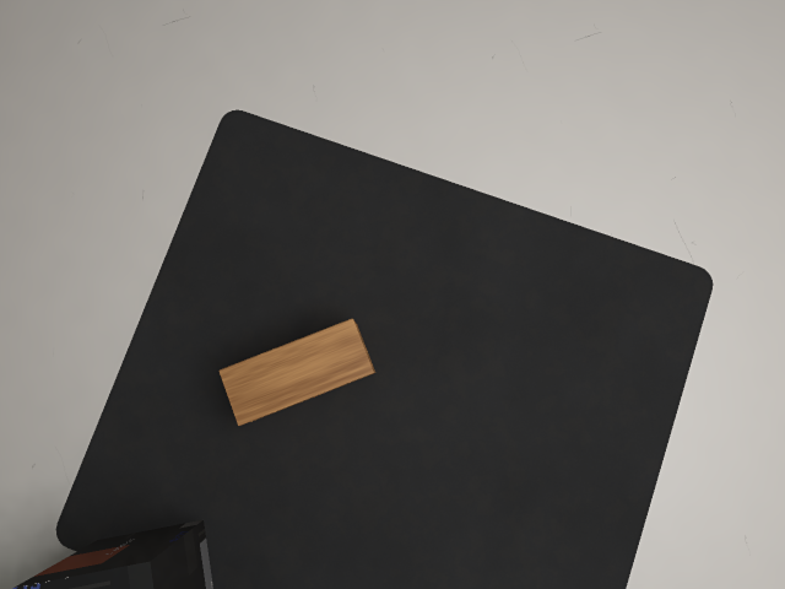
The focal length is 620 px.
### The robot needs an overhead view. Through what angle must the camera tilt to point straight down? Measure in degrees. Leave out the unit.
7

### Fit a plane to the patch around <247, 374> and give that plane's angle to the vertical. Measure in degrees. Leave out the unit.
90

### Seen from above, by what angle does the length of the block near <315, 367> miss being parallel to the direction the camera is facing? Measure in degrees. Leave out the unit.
67

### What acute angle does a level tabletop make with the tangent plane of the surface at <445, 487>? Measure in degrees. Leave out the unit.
0

